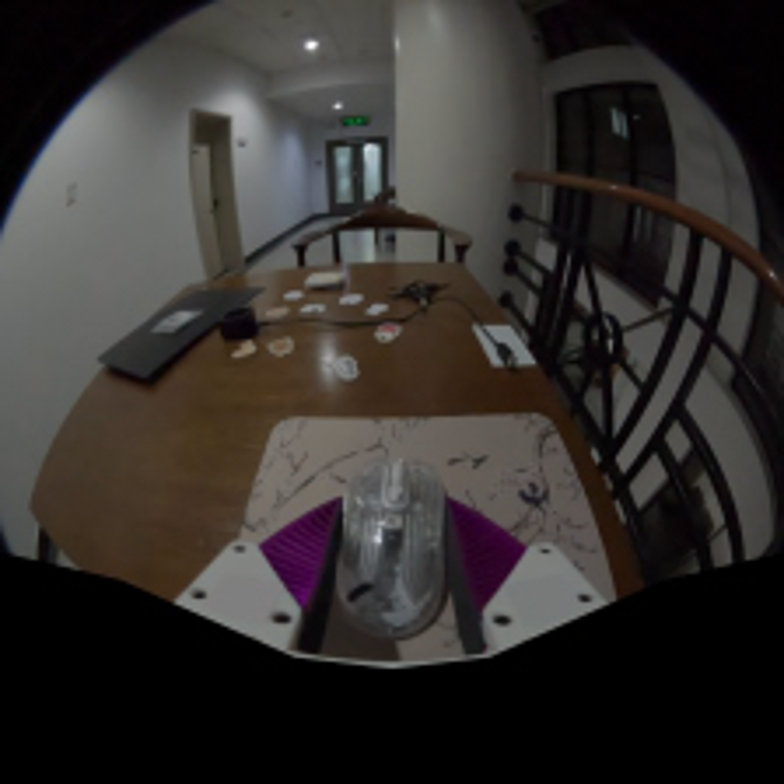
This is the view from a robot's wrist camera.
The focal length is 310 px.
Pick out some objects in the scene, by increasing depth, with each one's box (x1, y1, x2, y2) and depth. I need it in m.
beige mouse pad: [242, 413, 616, 658]; 0.228 m
small sticker: [326, 357, 360, 382]; 0.345 m
black cable: [434, 298, 518, 371]; 0.348 m
small sticker: [266, 336, 294, 357]; 0.379 m
small sticker: [231, 340, 256, 360]; 0.382 m
black laptop: [98, 287, 262, 382]; 0.388 m
white notepad: [472, 326, 536, 368]; 0.404 m
small sticker: [374, 322, 402, 343]; 0.407 m
small sticker: [150, 312, 203, 332]; 0.449 m
wooden chair: [290, 203, 472, 266]; 1.190 m

